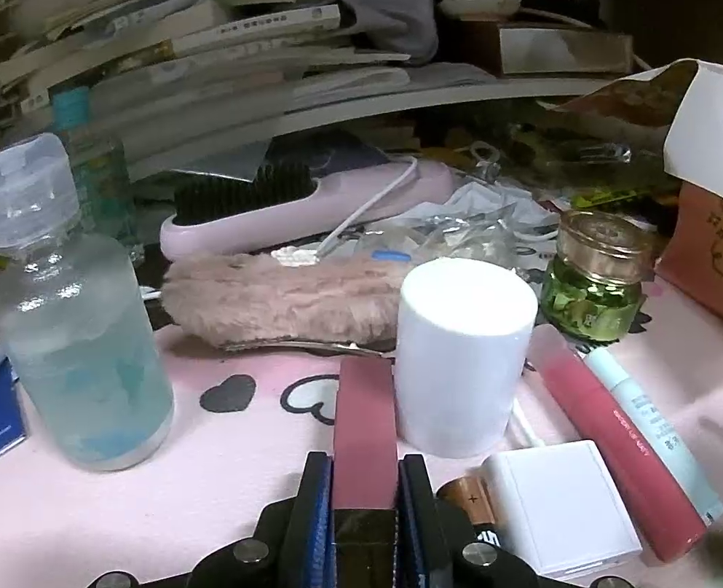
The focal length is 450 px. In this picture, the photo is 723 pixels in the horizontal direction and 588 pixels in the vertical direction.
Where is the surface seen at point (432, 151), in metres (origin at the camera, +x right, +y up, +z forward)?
(0.058, 0.119, 0.356)

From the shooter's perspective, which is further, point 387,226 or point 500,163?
point 500,163

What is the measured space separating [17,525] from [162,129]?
0.758ft

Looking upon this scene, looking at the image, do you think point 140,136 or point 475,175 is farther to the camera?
point 475,175

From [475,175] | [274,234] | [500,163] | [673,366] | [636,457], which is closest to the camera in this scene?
[636,457]

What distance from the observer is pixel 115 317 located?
0.358ft

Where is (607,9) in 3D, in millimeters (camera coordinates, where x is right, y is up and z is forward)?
(459, 560, 631)

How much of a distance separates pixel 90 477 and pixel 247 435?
0.059 meters

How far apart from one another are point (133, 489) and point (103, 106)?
24.5cm

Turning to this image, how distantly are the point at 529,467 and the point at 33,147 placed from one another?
0.162m

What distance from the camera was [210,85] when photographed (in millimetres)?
266

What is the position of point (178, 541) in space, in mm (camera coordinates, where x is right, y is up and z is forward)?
(-54, -70, 107)

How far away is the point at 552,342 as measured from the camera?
6.44 inches

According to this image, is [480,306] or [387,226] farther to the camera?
[387,226]

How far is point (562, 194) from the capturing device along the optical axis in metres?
0.328

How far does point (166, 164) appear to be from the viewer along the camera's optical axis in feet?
0.774

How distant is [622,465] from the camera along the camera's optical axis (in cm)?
11.4

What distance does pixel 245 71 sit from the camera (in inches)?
10.79

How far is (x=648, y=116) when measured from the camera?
31.1 centimetres

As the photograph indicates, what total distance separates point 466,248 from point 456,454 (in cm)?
12.3

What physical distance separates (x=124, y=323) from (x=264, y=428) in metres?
0.061

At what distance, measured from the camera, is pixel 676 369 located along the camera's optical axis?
0.168 metres

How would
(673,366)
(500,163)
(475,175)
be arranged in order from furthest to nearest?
1. (500,163)
2. (475,175)
3. (673,366)
